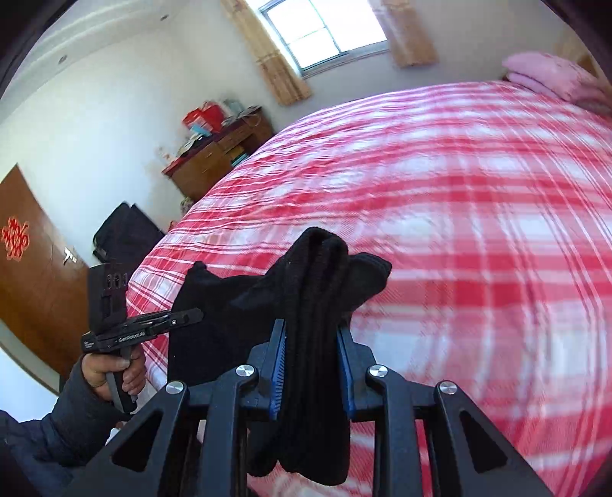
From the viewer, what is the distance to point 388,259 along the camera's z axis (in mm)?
257

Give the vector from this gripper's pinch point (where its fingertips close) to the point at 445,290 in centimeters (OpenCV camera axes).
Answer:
(12.9, -1.1, 6.6)

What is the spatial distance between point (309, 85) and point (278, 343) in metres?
2.550

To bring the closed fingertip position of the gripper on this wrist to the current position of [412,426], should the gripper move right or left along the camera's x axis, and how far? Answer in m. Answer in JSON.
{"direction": "right", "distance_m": 0.029}

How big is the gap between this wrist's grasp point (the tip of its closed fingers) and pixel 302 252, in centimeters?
4.3

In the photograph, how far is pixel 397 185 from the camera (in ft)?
1.154

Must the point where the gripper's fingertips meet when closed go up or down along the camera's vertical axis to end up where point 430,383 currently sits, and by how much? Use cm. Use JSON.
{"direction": "down", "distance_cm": 5.7}

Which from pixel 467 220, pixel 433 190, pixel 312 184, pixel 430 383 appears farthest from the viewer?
pixel 312 184

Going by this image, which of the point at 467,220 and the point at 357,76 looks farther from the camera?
the point at 357,76

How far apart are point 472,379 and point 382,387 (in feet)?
0.413

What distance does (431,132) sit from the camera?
43.7cm

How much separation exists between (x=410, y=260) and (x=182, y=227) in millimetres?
697

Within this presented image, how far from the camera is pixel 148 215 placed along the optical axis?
1.902m

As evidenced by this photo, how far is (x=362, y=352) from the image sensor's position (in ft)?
0.303

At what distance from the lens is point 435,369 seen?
15.4cm

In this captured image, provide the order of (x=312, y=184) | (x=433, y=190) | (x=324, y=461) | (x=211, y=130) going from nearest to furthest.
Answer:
(x=324, y=461) < (x=433, y=190) < (x=312, y=184) < (x=211, y=130)

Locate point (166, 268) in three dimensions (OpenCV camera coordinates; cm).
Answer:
(-36.4, 1.5, 53.1)

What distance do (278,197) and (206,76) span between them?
9.664 ft

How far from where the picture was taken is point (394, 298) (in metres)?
0.220

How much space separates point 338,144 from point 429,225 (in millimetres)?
473

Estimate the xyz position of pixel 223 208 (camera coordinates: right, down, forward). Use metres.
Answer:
(-0.249, -0.162, 0.655)

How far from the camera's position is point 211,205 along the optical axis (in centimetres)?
70.6

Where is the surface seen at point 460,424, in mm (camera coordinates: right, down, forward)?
(46, 48, 47)

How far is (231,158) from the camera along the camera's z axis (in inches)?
81.25

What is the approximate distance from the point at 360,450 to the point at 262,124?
2.759m

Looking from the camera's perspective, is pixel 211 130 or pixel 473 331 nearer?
pixel 473 331

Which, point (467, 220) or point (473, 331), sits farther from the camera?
point (467, 220)
